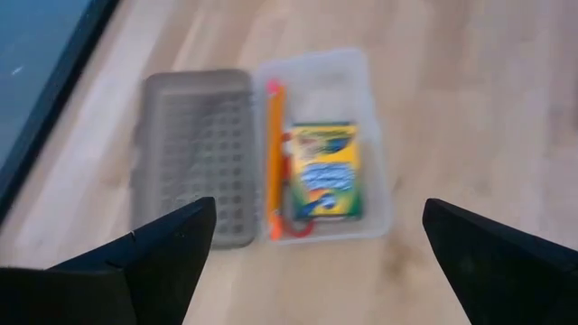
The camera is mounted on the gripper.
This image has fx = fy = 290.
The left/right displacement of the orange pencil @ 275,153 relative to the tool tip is three centimetres left.
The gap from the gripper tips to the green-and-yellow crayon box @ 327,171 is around nineteen centimetres.
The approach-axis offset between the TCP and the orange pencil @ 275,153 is twenty-two centimetres.
